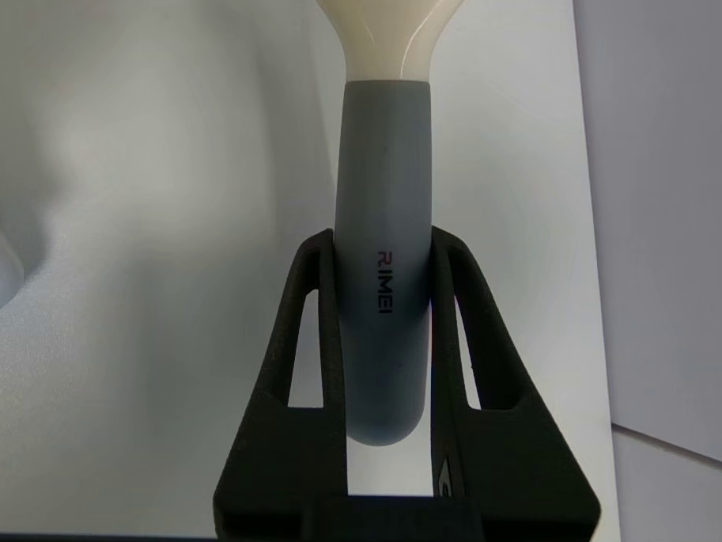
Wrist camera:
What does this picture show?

A black two-finger gripper is holding an object by its rounded grey handle above a white surface.

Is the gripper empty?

No, it is holding something.

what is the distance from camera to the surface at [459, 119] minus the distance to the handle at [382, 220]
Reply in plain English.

Just about 8.4 centimetres.

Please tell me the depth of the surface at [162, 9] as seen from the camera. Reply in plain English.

14.9 centimetres.

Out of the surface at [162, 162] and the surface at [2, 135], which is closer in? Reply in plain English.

The surface at [2, 135].

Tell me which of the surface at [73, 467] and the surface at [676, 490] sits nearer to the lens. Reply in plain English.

The surface at [73, 467] is closer to the camera.

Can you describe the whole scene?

A black gripper with two open-framed fingers is closed around a grey handle with lettering on it, and the handle joins a shiny cream-coloured part at the top. Below is a plain white surface with soft shadows, and a pale grey area with a dark seam lies to the right. Part of a rounded, pale object shows at the left edge.

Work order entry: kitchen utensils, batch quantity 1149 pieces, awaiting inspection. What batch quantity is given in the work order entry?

1149 pieces

